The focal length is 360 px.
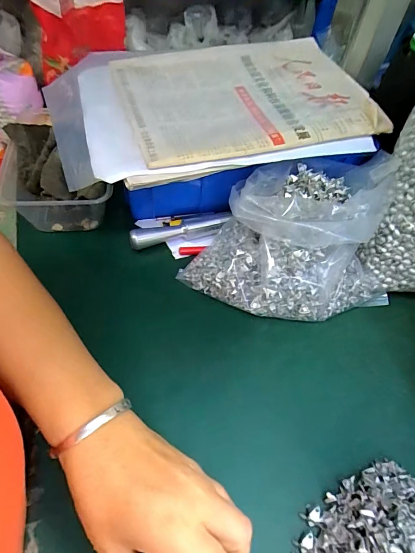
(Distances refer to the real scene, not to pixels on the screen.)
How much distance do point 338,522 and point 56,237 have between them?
1.231ft

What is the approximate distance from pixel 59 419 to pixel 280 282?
0.216m

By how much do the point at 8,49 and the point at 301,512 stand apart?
2586 millimetres

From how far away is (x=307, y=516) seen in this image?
260 mm

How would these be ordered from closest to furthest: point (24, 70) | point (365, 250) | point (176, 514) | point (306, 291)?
1. point (176, 514)
2. point (306, 291)
3. point (365, 250)
4. point (24, 70)

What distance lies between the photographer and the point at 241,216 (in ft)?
1.095

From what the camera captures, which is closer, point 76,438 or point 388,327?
point 76,438

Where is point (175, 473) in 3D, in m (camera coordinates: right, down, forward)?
(-0.019, 0.120, 0.216)

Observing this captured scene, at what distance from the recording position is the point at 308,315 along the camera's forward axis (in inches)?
13.69

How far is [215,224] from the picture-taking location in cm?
40.1

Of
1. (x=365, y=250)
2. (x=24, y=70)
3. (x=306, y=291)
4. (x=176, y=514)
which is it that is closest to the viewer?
(x=176, y=514)

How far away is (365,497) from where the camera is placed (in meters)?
0.262

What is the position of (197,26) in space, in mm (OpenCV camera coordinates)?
(-44, -1100, 1559)

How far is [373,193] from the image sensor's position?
332 mm

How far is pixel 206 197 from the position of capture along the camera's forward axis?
0.415 m

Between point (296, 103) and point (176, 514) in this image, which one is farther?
point (296, 103)

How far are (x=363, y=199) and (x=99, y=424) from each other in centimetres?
28.8

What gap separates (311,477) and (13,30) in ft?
8.070

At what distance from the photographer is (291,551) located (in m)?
0.249

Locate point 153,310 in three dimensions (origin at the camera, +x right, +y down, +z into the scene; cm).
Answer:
(-5.6, 3.5, 36.8)

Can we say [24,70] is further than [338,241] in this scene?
Yes

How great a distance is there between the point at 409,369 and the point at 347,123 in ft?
0.843

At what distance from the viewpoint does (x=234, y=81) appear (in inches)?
16.24
